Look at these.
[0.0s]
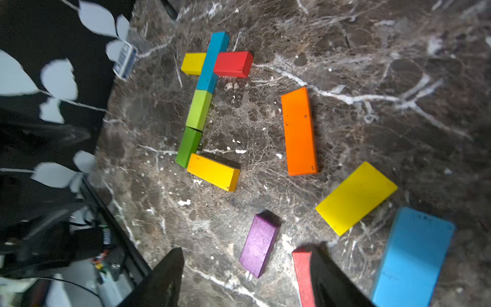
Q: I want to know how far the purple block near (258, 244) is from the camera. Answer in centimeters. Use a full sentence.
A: The z-distance from the camera to the purple block near (258, 244) is 19.5 cm.
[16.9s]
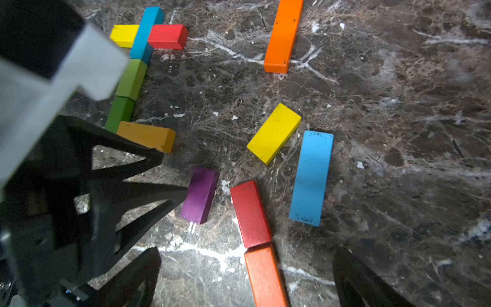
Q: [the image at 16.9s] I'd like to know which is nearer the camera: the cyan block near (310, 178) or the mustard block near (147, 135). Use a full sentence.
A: Comparing the cyan block near (310, 178) with the mustard block near (147, 135), the nearer to the camera is the cyan block.
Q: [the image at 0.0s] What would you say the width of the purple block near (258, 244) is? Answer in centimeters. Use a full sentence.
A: The breadth of the purple block near (258, 244) is about 3.1 cm.
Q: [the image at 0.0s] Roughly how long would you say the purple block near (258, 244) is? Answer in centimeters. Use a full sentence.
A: At full length, the purple block near (258, 244) measures close to 5.8 cm.
